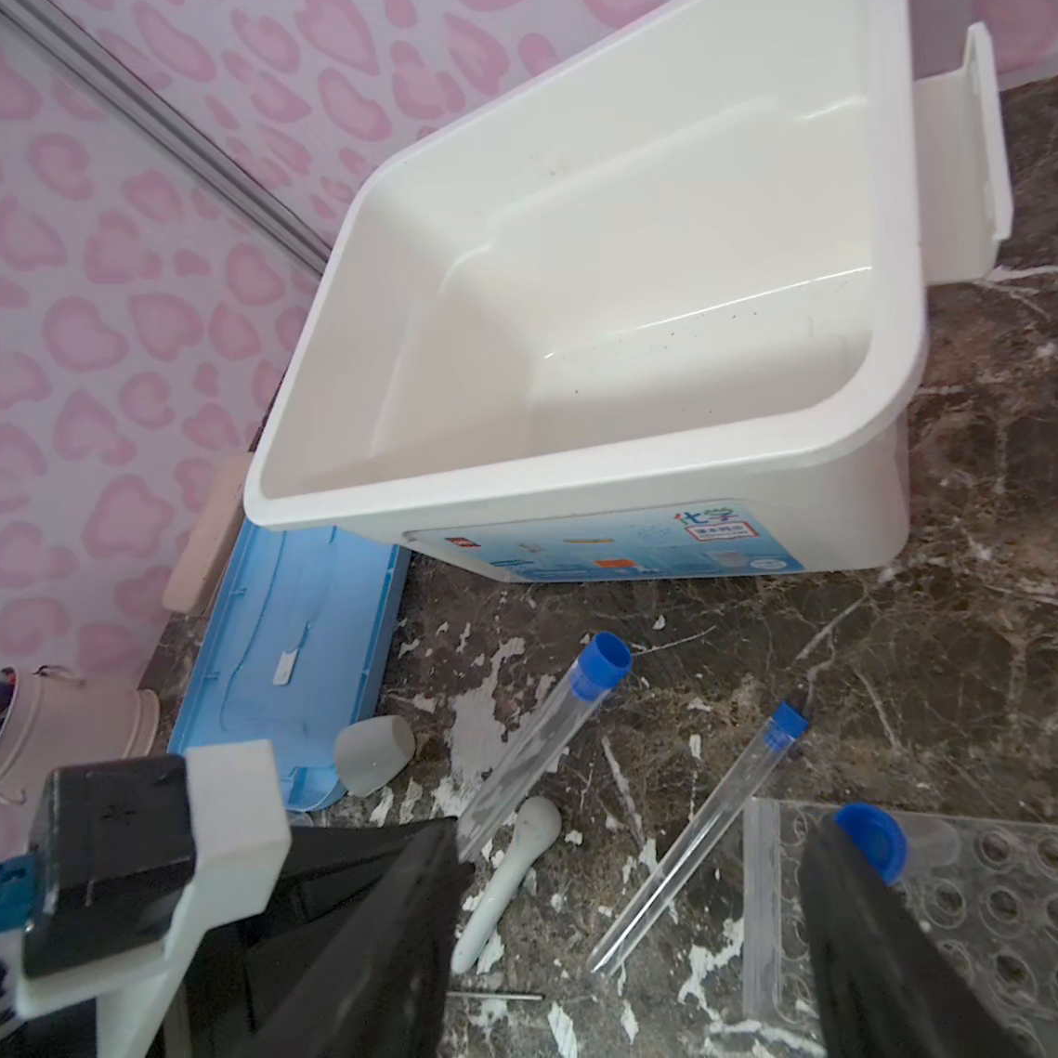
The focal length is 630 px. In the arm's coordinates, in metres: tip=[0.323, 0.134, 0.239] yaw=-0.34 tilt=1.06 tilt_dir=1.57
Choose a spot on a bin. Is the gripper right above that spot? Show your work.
Bin: at (602, 378)
Spot straight below the gripper: (888, 862)
Error right in the image ≈ -0.142 m
Error up in the image ≈ 0.299 m
Image right, in the arm's axes = (cos(yaw), sin(yaw)) = (cos(-0.34), sin(-0.34)) = (0.943, -0.333)
Image up, in the arm's axes = (-sin(yaw), cos(yaw)) = (0.333, 0.943)
Move = error right × image right + error up × image up = -0.142 × (0.943, -0.333) + 0.299 × (0.333, 0.943) = (-0.034, 0.329) m
New position = tip + move = (0.323, 0.134) + (-0.034, 0.329) = (0.289, 0.463) m
Distance to move = √((-0.034)² + 0.329²) = 0.331 m
Lined up (within 0.02 m)? 0.331 ≥ 0.02, so no
